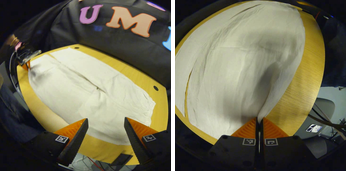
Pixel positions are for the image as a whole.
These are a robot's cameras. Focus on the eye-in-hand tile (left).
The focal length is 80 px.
Farther one, the worktop at (139, 76) or the trousers at (86, 95)?
1: the worktop
2: the trousers
Answer: 1
How far does the camera sit from the gathered waist at (147, 105)?
1: 13 centimetres
2: 57 centimetres
3: 27 centimetres
Answer: 3
What's the range from the camera to the surface at (81, 56)?
1: 104 centimetres
2: 57 centimetres
3: 191 centimetres
Answer: 2
Depth ordering question: the surface at (112, 35) in front of the surface at (89, 104) relative to the camera?
1: Yes
2: No
Answer: 2
the camera and the surface at (144, 111) more than 11 centimetres apart?
1: Yes
2: No
Answer: 1
I want to know how far the surface at (45, 116) is from the camera.
1: 23 centimetres
2: 14 centimetres
Answer: 1
